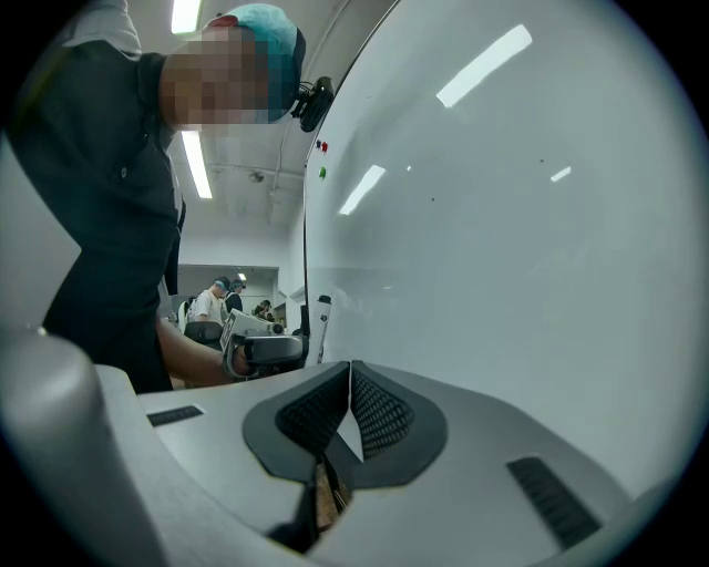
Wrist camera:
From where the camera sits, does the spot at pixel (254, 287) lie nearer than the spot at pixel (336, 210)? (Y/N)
N
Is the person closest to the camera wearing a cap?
Yes, they are.
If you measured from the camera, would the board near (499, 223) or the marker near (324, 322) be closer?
board
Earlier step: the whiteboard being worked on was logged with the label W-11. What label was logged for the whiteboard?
W-11
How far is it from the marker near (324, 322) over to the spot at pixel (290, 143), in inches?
93.1
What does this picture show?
A gripper's dark jaws are in front of a large glossy whiteboard, with a person in a cap and dark shirt standing on the left and other people in the room behind.
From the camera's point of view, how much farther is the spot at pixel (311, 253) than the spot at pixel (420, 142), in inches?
13.0
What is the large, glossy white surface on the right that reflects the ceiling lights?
A whiteboard
